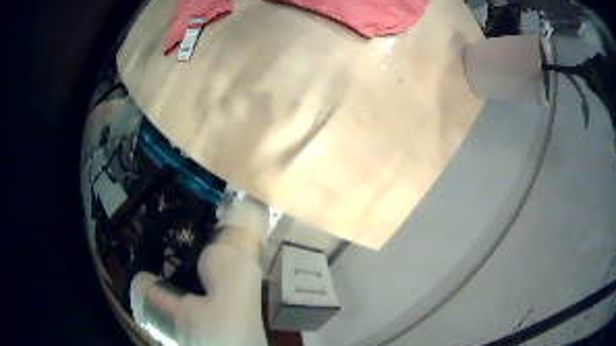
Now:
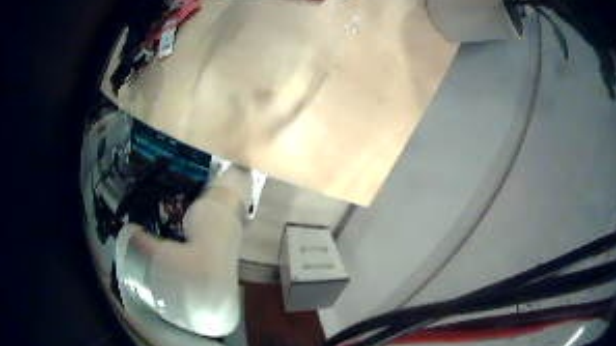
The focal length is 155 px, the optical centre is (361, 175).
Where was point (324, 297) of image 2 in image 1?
[311, 321]
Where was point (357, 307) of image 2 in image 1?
[344, 336]
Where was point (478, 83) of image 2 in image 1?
[492, 128]
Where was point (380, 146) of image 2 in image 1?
[399, 194]
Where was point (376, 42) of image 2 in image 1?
[412, 91]
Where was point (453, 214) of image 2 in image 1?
[454, 257]
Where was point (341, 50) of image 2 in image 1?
[378, 96]
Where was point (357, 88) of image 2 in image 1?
[388, 137]
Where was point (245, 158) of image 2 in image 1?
[262, 193]
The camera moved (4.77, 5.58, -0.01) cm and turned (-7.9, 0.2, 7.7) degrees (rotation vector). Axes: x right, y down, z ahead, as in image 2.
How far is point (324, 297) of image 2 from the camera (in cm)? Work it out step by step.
Match in image 1: (311, 321)
Lens distortion: too large to triangulate
Depth by eye ≈ 91.5 cm
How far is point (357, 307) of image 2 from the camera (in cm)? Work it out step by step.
Match in image 1: (344, 336)
Lens distortion: too large to triangulate
Depth by eye ≈ 86.6 cm
